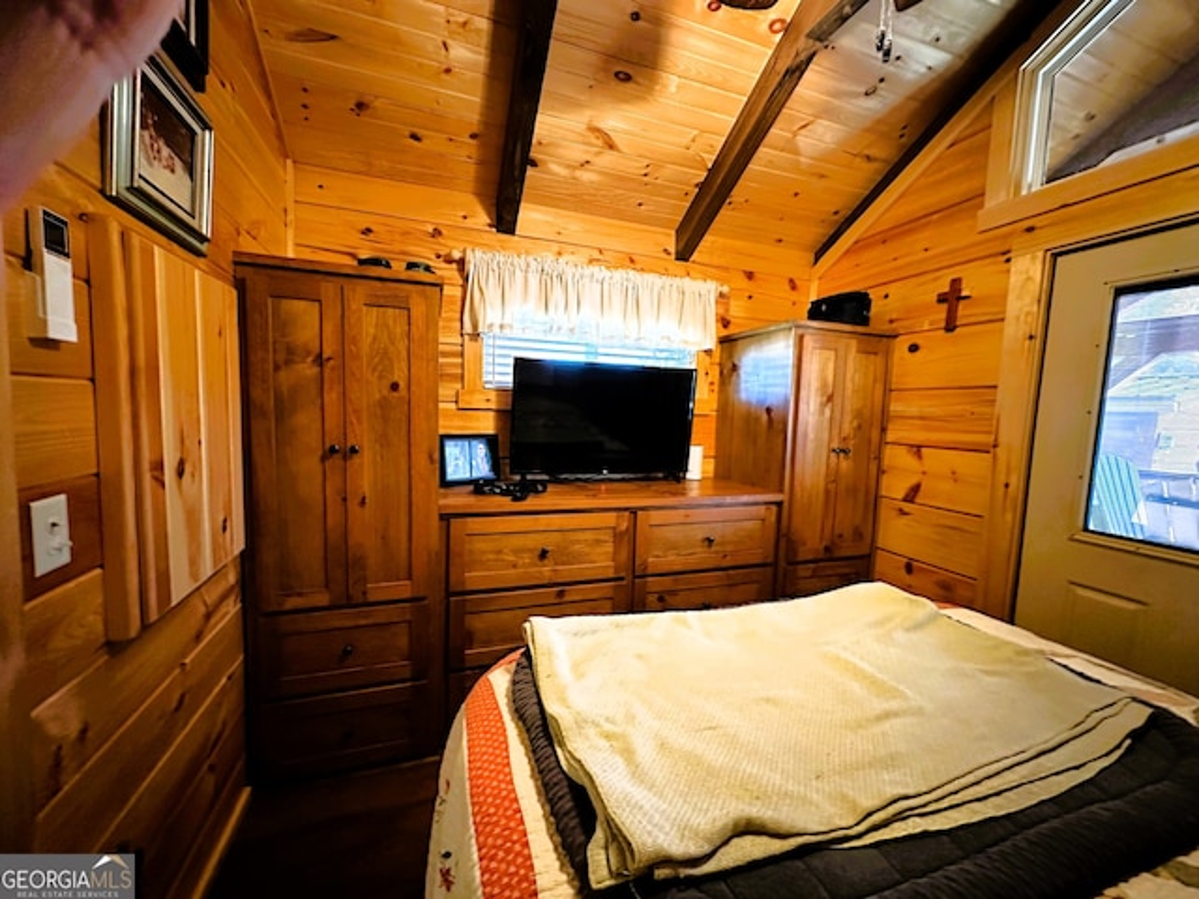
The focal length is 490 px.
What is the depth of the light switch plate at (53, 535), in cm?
76.9
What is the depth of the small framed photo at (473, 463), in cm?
233.8
